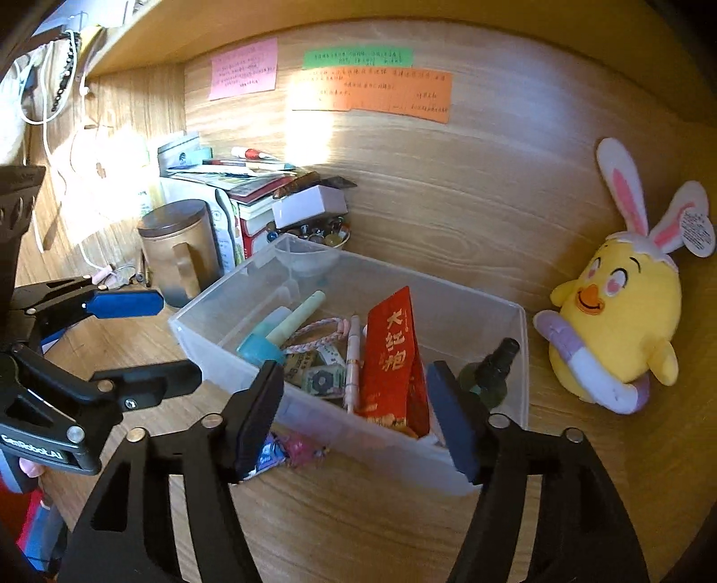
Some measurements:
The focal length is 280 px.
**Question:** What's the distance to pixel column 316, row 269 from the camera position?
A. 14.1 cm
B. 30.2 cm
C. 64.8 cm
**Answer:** B.

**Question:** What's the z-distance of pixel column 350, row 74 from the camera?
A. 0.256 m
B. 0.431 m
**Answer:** A.

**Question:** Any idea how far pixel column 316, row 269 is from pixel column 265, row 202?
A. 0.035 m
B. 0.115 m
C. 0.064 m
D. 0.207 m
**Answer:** B.

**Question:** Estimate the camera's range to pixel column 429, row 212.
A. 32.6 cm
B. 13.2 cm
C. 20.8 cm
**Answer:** A.

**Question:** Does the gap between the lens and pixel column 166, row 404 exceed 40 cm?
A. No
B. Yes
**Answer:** A.

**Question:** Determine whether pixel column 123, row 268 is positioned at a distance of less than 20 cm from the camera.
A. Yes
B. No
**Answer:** B.

